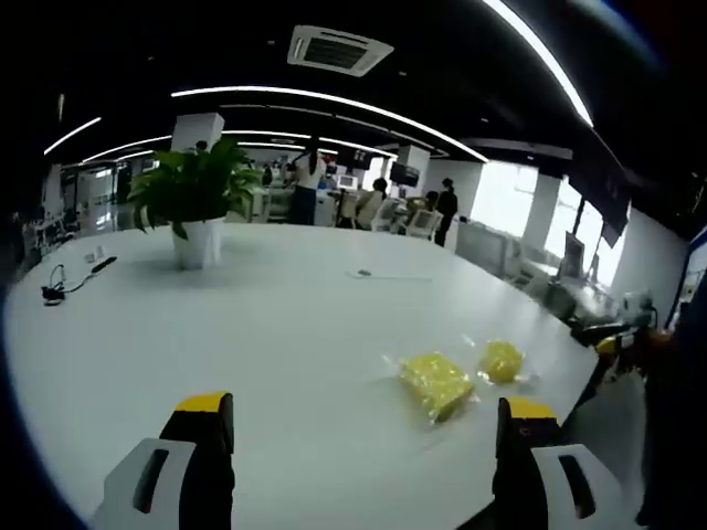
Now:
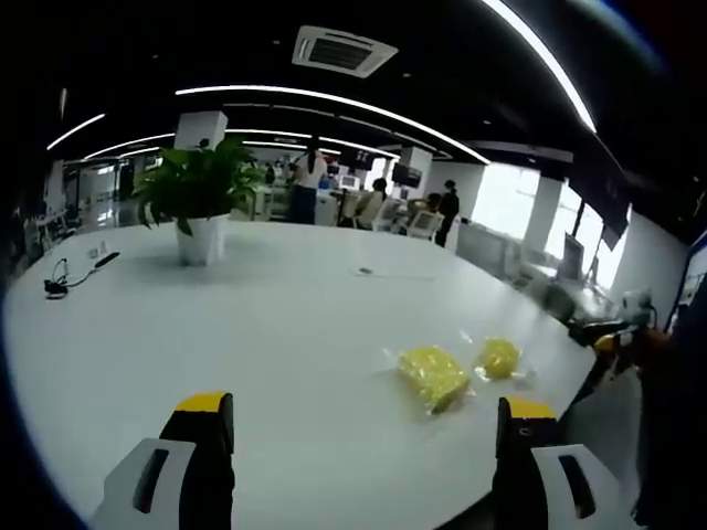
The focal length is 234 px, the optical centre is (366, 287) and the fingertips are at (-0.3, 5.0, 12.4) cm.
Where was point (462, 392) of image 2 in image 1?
[465, 399]
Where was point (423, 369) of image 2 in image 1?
[425, 376]
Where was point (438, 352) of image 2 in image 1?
[440, 358]
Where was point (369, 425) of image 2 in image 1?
[370, 436]
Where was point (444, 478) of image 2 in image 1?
[448, 488]
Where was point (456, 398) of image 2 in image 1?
[459, 405]
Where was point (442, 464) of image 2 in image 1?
[446, 473]
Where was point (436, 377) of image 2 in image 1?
[439, 384]
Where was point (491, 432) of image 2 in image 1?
[491, 433]
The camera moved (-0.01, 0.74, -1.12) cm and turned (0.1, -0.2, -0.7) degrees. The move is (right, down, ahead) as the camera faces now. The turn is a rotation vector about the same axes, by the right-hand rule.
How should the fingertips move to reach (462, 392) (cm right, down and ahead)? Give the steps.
Match in image 1: (465, 399)
Lens distortion: too large to triangulate
Depth ~ 28.1 cm
Right of the camera ~ 13.3 cm
Down from the camera ~ 14.6 cm
From the fingertips = (right, down, depth) - fingertips = (13.3, 14.6, 28.1) - (-0.3, 5.0, 12.4) = (13.6, 9.6, 15.7) cm
Between the fingers? no
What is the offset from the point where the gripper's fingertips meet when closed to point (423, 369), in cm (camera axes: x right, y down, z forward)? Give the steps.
Match in image 1: (425, 376)
Lens distortion: small
Without the rotation = (425, 376) rotated by (-0.1, 0.2, 0.7) degrees = (425, 377)
Shift in y = 377 - 369 = 8 px, too small to triangulate
Depth ~ 29.7 cm
Right of the camera ~ 7.7 cm
Down from the camera ~ 11.1 cm
From the fingertips = (right, down, depth) - fingertips = (7.7, 11.1, 29.7) - (-0.3, 5.0, 12.4) = (8.0, 6.1, 17.3) cm
Between the fingers? no
